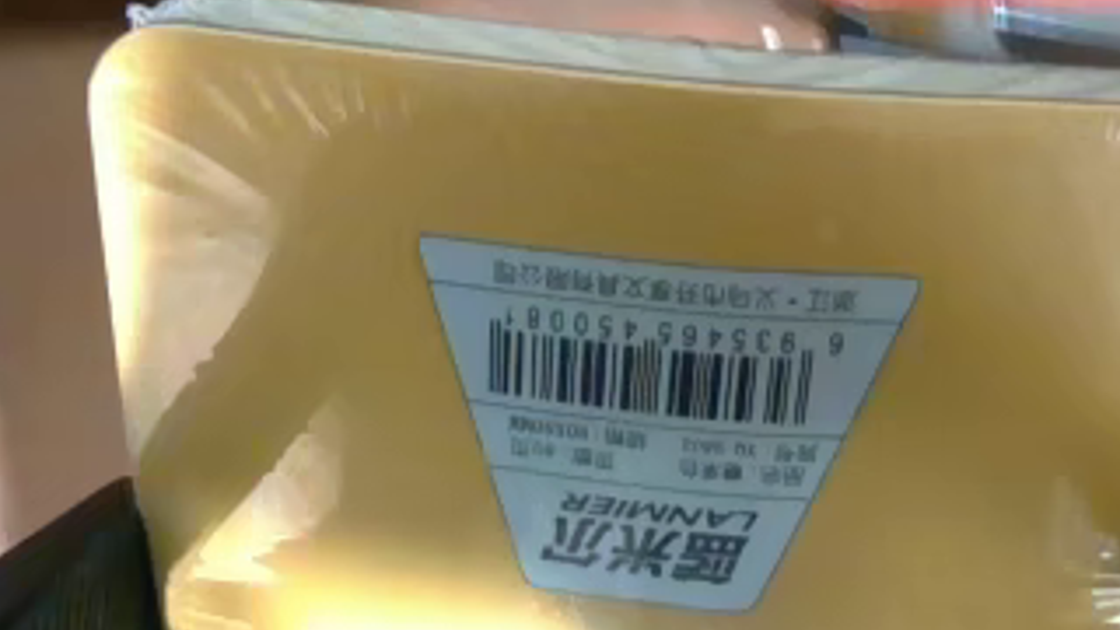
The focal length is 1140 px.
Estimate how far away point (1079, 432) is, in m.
0.07
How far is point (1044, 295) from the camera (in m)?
0.07
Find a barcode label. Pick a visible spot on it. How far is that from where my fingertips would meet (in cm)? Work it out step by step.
Where the fingertips would meet: at (631, 565), depth ≈ 9.5 cm
Barcode label: at (649, 379), depth ≈ 7.5 cm
Ahead = object depth - fingertip depth = 7.5 - 9.5 = -2.0 cm
Right of the fingertips ≈ 0.1 cm
Down from the fingertips ≈ -2.0 cm
Distance = √(ahead² + right² + down²) = √((-2.0)² + 0.1² + (-2.0)²) = 2.8 cm
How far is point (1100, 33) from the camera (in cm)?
20.4
